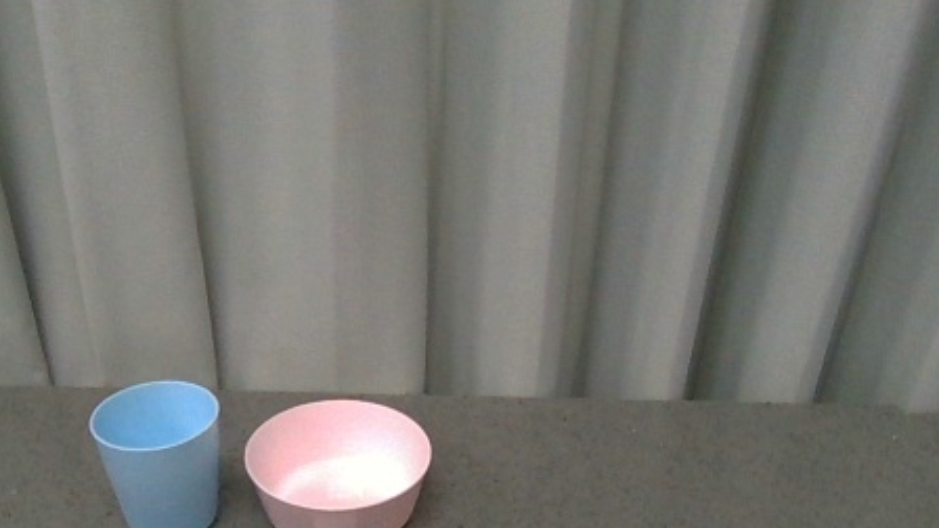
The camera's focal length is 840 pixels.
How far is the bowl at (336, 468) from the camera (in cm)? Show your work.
Physical size ≈ 11.3 cm
Opposite edges: (250, 476), (424, 476)
Size in pixels = 424 - 250 = 174 px
Distance = focal length × physical size / size in pixels = 840 × 11.3 / 174 = 54.6 cm
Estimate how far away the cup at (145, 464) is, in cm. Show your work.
Physical size ≈ 6.8 cm
Opposite edges: (103, 464), (219, 464)
Size in pixels = 219 - 103 = 116 px
Distance = focal length × physical size / size in pixels = 840 × 6.8 / 116 = 49.2 cm
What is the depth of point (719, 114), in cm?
56.7
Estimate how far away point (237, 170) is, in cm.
60.7
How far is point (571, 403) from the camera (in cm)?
67.8
